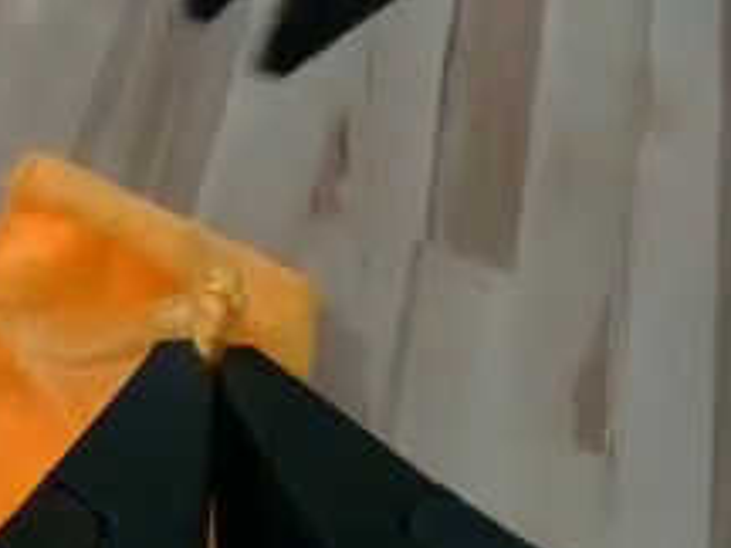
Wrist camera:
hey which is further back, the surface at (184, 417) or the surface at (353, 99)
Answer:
surface at (353, 99)
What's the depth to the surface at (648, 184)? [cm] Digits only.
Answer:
51.1
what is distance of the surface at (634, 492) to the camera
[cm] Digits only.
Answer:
44.8
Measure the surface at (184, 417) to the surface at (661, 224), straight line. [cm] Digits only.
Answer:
44.1
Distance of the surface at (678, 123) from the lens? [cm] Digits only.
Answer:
53.0
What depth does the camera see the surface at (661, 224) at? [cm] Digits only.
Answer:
50.4
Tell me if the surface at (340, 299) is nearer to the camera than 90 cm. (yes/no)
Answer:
yes
